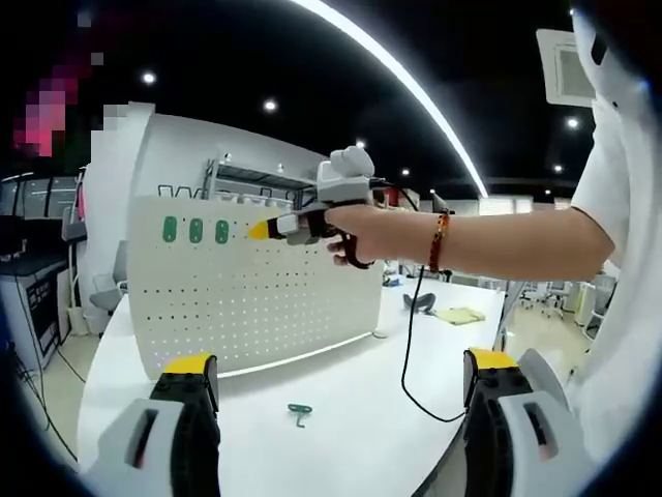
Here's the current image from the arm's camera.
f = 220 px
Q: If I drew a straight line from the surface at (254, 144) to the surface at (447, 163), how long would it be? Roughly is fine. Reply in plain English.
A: Straight-line distance, the surface at (254, 144) to the surface at (447, 163): 13 feet.
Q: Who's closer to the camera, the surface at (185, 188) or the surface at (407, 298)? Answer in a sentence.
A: Checking the surface at (185, 188) against the surface at (407, 298), the one with less depth is the surface at (407, 298).
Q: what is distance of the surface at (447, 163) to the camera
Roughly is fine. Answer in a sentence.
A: By my estimate, the surface at (447, 163) is 13 feet from the camera.
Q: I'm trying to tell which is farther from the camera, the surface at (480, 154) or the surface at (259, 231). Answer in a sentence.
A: Between the surface at (259, 231) and the surface at (480, 154), the one that lies farther from the camera is the surface at (480, 154).
